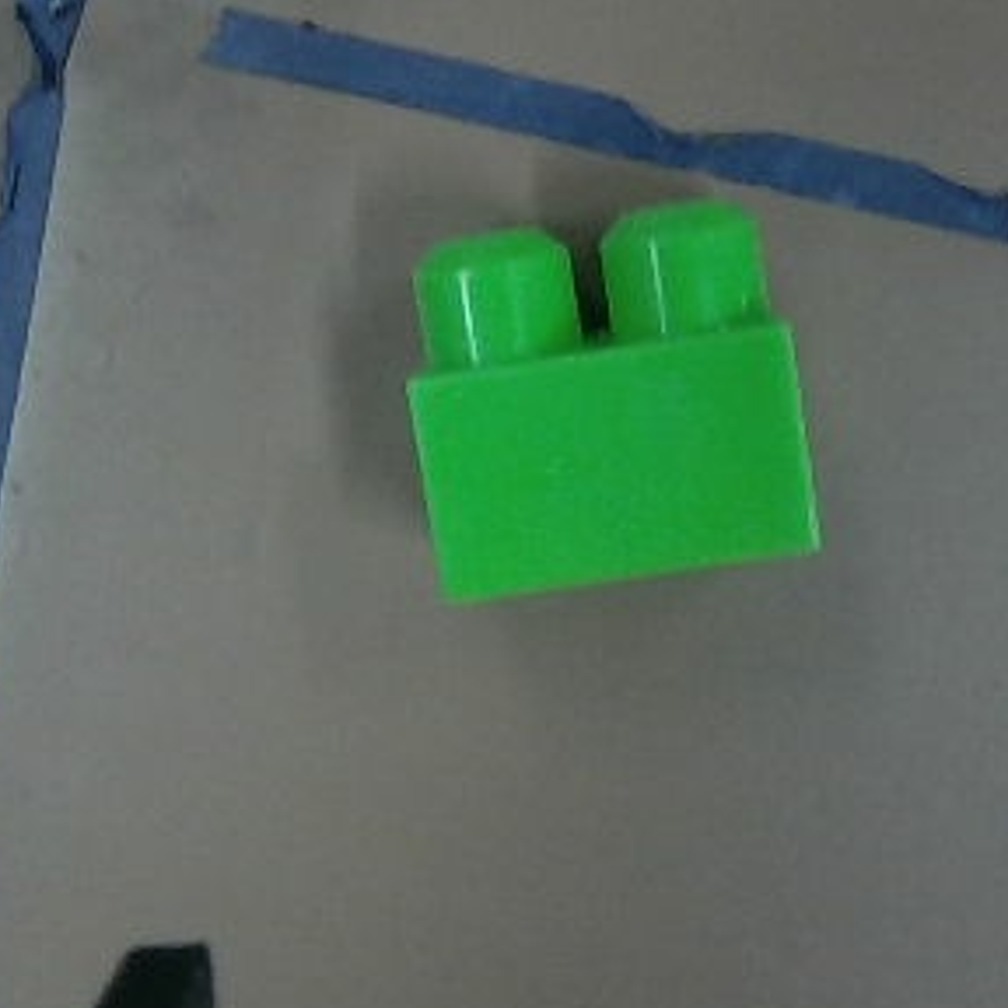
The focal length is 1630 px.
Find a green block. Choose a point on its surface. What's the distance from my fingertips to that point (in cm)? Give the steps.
Where the fingertips would meet: at (700, 974), depth ≈ 16.0 cm
Green block: at (638, 449), depth ≈ 26.2 cm
Ahead = object depth - fingertip depth = 26.2 - 16.0 = 10.2 cm
Right of the fingertips ≈ -0.3 cm
Down from the fingertips ≈ -4.8 cm
Distance = sqrt(ahead^2 + right^2 + down^2) = sqrt(10.2^2 + (-0.3)^2 + (-4.8)^2) = 11.3 cm
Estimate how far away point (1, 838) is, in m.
0.310
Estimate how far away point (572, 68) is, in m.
0.285
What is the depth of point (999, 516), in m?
0.296
